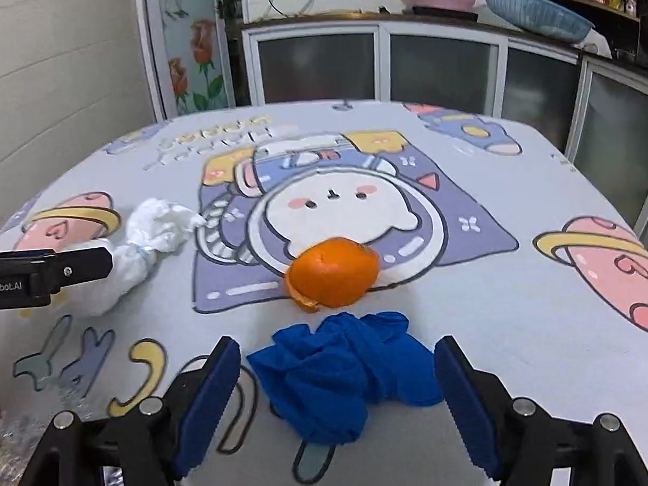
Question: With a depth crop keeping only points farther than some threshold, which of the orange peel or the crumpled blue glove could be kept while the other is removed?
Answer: the orange peel

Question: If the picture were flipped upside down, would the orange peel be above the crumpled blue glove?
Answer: no

